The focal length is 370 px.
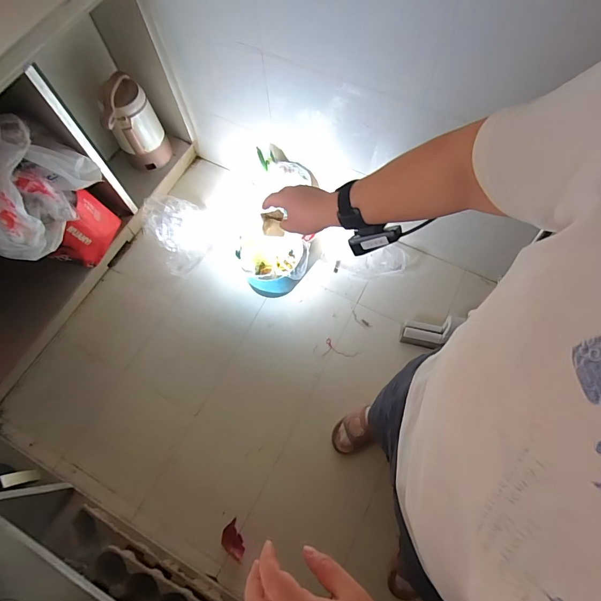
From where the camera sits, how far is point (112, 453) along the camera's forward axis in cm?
116.0

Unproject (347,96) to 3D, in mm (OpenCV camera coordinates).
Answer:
(168, -723, 1316)

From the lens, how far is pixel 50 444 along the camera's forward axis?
1158mm

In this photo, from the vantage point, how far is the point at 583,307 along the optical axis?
7.07 inches

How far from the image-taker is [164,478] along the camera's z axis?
1154mm

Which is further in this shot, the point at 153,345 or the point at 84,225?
the point at 153,345

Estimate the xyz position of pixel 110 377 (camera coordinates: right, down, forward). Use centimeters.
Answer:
(-63.1, 25.5, 123.3)

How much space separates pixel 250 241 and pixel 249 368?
0.44m

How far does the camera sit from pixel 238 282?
4.514 feet

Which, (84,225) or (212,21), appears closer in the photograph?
(212,21)

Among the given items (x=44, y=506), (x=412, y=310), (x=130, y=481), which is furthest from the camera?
(x=412, y=310)

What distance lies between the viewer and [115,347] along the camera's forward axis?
4.143ft

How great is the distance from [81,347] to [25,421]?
27.4cm

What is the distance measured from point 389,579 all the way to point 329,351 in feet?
2.23

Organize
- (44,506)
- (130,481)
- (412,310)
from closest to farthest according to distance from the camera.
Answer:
(44,506) < (130,481) < (412,310)

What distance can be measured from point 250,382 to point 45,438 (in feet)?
2.15

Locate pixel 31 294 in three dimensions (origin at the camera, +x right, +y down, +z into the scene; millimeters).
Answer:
(-916, -19, 1265)

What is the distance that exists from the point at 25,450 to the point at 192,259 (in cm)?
79.9

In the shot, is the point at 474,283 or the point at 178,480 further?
the point at 474,283

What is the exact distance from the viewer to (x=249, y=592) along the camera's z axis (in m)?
0.32

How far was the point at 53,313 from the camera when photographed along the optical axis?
130.5 centimetres

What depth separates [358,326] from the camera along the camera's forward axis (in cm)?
133.1

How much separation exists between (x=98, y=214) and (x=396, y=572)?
1.36 m
